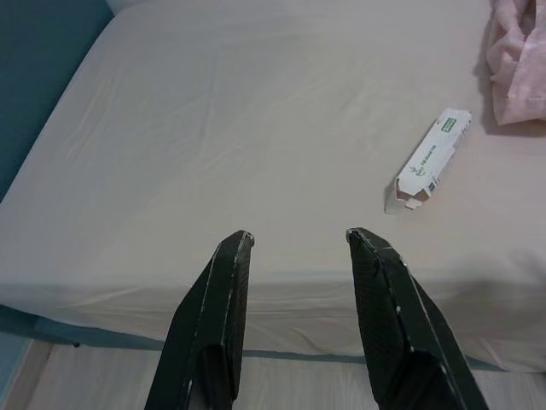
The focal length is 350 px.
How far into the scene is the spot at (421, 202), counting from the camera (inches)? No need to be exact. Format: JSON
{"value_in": 16}
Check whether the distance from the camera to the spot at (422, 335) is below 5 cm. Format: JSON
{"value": false}
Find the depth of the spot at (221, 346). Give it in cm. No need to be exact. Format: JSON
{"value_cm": 7}
